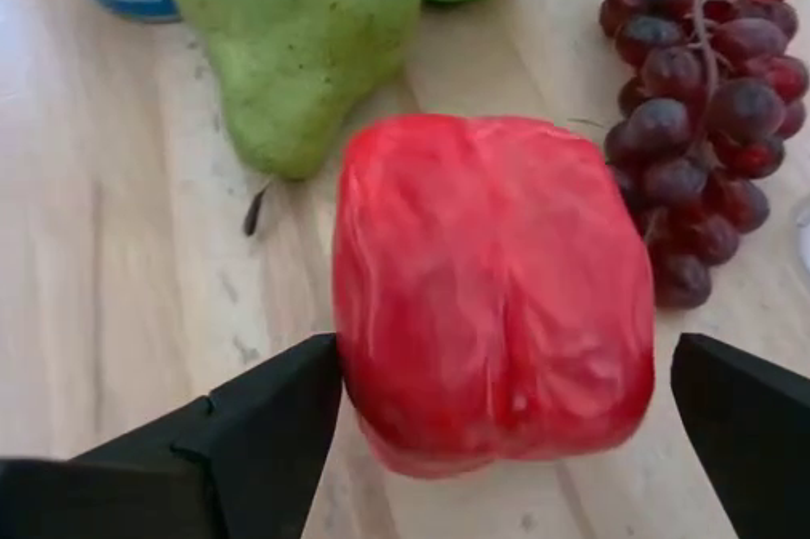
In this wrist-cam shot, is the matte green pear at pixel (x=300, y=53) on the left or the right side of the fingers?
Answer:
left
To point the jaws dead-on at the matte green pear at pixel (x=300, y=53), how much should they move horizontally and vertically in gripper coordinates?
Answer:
56 millimeters to the left, 60 millimeters up
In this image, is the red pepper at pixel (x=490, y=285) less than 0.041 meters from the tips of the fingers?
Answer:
yes
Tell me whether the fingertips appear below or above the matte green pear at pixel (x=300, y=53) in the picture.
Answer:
below
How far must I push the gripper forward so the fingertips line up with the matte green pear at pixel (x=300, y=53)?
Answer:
70 millimeters
